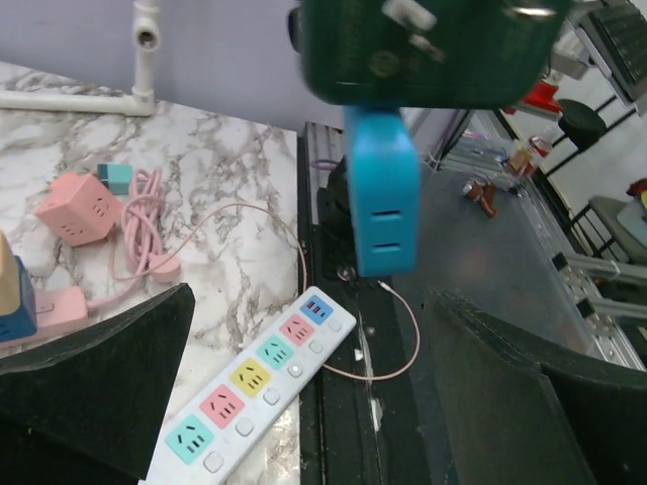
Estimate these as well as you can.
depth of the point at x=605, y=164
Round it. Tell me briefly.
Estimated at 95 inches.
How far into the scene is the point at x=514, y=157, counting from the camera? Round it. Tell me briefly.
I'd estimate 39 inches.
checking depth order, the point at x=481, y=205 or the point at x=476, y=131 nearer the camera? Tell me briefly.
The point at x=481, y=205, it seems.
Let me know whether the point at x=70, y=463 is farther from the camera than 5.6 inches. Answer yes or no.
No
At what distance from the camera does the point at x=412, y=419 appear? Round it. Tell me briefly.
About 19 inches.
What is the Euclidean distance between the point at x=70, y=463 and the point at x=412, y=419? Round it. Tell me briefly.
Best guess: 19 inches.
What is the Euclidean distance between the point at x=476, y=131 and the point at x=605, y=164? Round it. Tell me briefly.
Around 77 inches, point to point.
